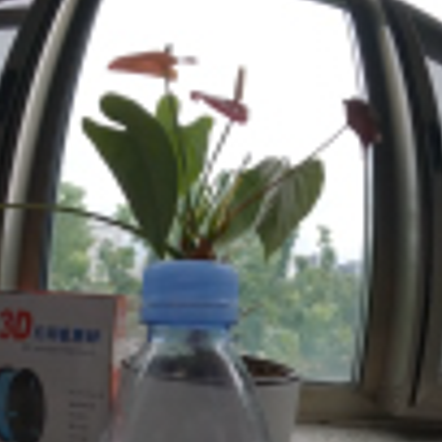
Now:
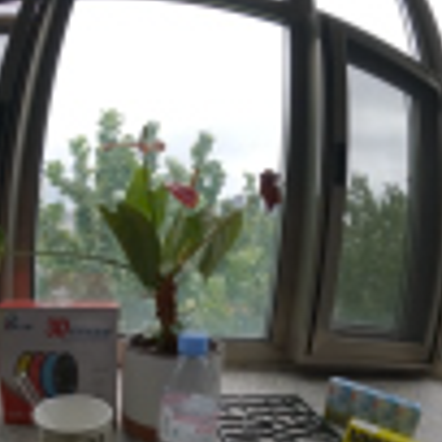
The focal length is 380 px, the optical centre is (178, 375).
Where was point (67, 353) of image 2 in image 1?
[29, 369]
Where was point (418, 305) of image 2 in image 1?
out of view
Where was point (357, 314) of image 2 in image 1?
out of view
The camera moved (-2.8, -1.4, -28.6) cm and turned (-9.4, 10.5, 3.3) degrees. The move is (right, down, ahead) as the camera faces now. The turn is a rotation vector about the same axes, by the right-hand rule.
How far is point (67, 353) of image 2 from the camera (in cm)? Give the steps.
Same point in image 1: (29, 369)
Lens distortion: too large to triangulate
Depth ~ 59.9 cm
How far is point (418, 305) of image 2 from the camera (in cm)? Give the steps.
Same point in image 1: out of view, so can't triangulate
Depth ~ 107.3 cm
